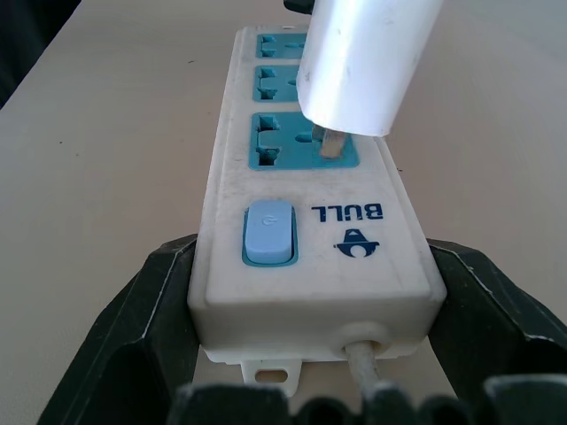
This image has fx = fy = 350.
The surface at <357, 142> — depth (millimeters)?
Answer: 108 millimeters
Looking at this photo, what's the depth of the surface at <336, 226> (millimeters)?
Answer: 85 millimeters
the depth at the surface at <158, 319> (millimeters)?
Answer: 61 millimeters
